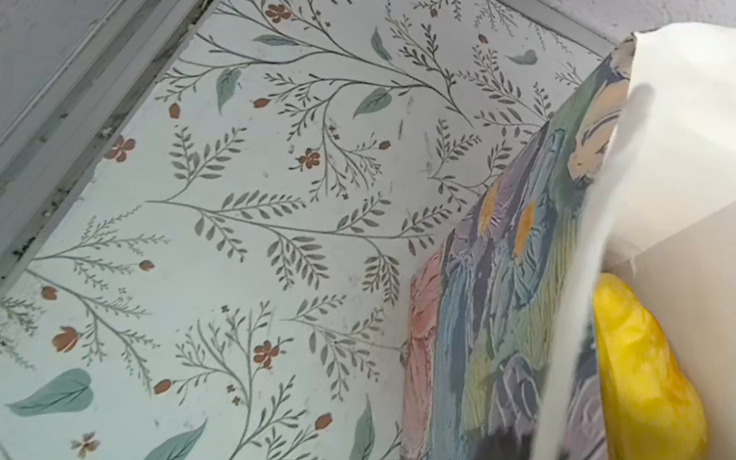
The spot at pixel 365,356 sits 40.3 cm from the camera.
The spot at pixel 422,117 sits 45.6 cm from the camera.
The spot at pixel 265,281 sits 40.6 cm from the camera.
